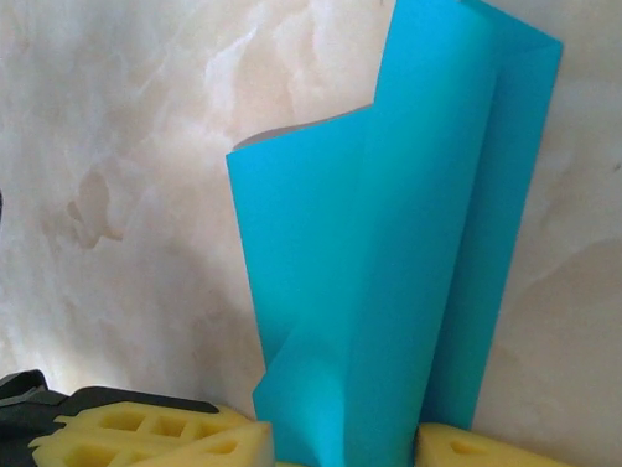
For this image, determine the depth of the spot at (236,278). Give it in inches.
Approx. 5.1 inches.
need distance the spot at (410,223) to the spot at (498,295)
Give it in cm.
Approx. 1.9 centimeters.
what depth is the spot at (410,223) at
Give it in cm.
Approx. 7.8 centimeters.
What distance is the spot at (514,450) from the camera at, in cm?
Approx. 7.3 centimeters.
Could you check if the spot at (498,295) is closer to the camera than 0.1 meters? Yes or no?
Yes.
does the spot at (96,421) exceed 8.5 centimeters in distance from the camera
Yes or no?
Yes.
